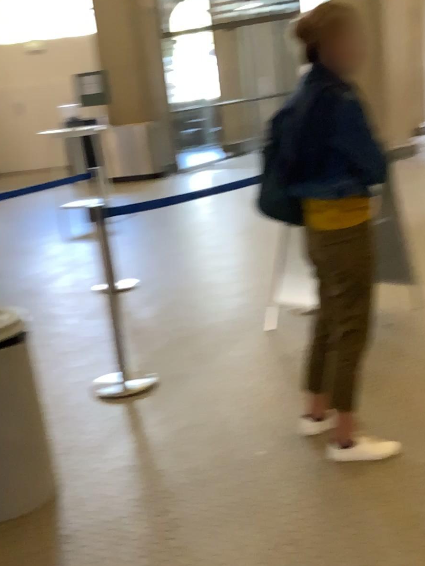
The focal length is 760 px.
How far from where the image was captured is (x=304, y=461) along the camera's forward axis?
2976mm

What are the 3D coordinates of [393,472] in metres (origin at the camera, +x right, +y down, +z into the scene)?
(0.68, 0.71, 2.81)

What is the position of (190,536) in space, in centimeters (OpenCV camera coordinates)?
(-8, 87, 255)

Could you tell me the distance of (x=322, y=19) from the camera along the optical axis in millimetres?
2649

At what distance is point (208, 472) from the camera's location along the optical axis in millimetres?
2988

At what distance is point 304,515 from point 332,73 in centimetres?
153

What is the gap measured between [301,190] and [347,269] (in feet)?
1.10

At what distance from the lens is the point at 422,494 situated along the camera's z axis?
265cm

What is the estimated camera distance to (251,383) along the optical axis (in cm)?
387

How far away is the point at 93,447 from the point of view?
11.0ft

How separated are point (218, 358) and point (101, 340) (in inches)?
33.9

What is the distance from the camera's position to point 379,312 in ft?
15.5

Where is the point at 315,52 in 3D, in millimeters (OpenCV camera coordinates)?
(351, -784, 2673)

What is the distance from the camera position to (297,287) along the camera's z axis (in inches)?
195

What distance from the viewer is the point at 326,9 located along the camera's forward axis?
2.67m
